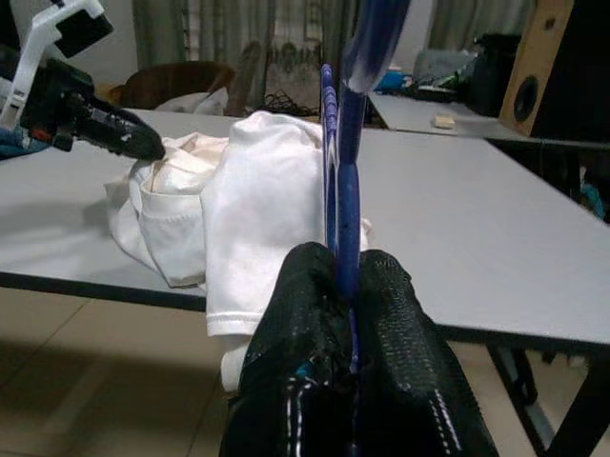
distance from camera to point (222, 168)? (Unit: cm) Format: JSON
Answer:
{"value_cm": 31.3}
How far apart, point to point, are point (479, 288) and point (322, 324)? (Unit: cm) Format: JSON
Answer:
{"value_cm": 32.2}
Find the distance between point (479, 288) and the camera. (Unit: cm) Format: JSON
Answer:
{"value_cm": 34.5}
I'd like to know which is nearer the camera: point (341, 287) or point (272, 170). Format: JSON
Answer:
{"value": "point (341, 287)"}
